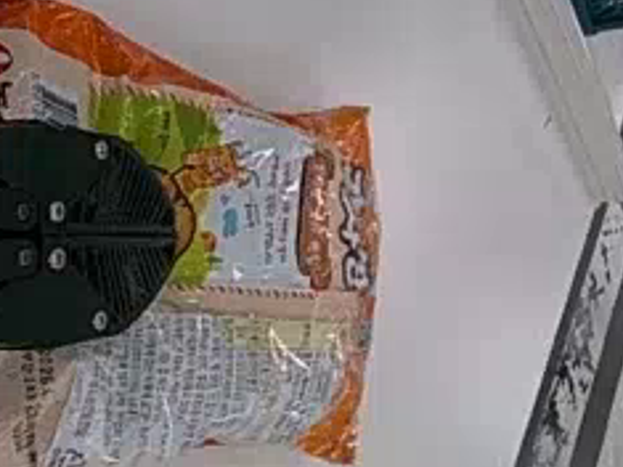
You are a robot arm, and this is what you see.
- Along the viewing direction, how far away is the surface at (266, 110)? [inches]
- 11.4 inches
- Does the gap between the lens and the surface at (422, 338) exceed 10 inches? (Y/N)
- Y
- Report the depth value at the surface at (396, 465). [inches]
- 14.8 inches
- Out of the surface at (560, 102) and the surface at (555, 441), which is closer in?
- the surface at (560, 102)
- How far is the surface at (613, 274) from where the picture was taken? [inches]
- 104.3 inches
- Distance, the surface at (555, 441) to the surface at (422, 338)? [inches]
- 90.2 inches
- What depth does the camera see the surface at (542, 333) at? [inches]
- 20.0 inches
